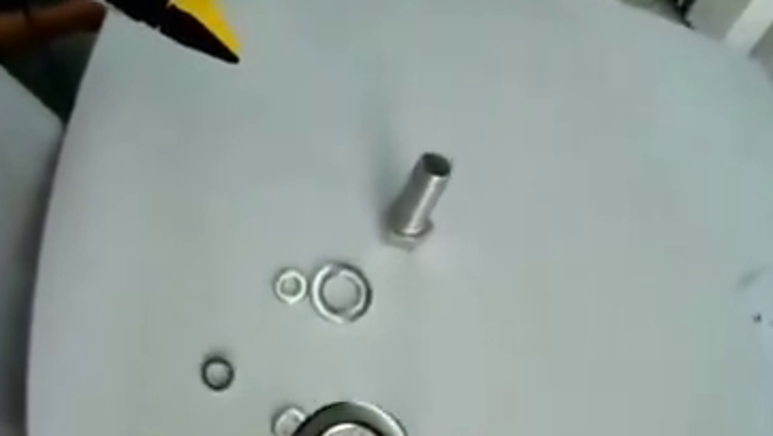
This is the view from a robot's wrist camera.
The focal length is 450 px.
Operator: Tell me the width of the washer at pixel (336,270) in the real world. Give it in inches. Digits only.
Robot: 1.3
Operator: Need depth of the washer at pixel (336,270) from the camera. Give it in inches. Digits only.
Robot: 10.3
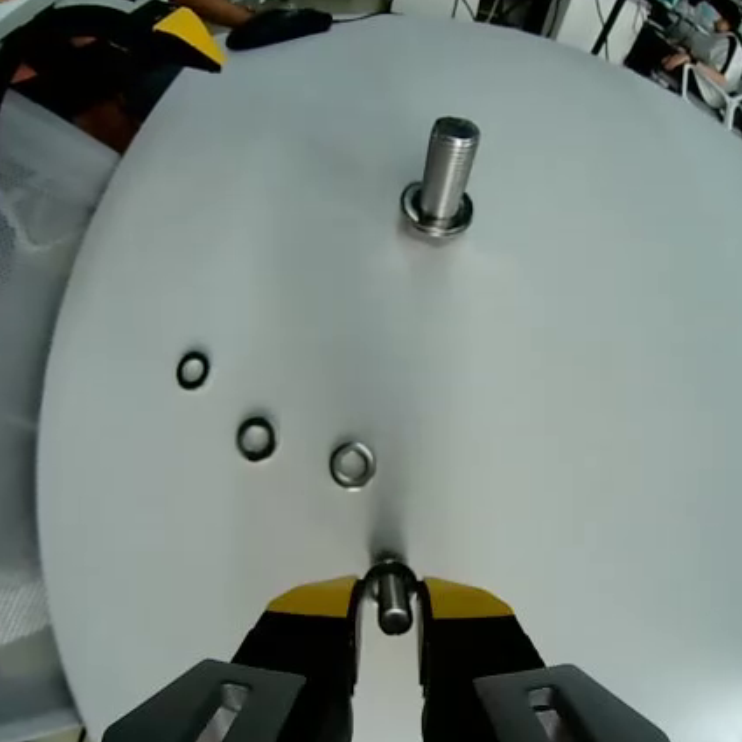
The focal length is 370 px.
Operator: Tell me the width of the small washer at pixel (350,462) in the real world. Give it in inches. Digits only.
Robot: 0.7
Operator: Need depth of the small washer at pixel (350,462) from the camera. Give it in inches. Digits only.
Robot: 5.9
